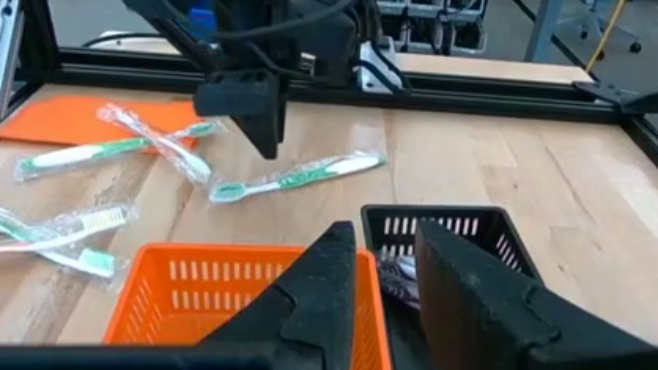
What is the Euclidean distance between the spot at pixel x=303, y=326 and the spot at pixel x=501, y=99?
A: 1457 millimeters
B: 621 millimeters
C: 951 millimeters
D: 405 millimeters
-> B
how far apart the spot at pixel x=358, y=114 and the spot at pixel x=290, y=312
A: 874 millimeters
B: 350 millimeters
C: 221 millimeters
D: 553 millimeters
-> D
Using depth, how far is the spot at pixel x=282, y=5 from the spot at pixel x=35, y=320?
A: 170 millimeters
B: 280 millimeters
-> B
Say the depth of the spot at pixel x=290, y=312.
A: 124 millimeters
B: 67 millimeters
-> B
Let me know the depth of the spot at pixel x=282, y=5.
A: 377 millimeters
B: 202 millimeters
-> A
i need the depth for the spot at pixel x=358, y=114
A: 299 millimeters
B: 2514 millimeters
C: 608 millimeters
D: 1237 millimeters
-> C
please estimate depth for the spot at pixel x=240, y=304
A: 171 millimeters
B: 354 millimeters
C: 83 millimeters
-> B
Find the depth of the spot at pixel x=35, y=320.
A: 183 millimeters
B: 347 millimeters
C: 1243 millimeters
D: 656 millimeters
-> B
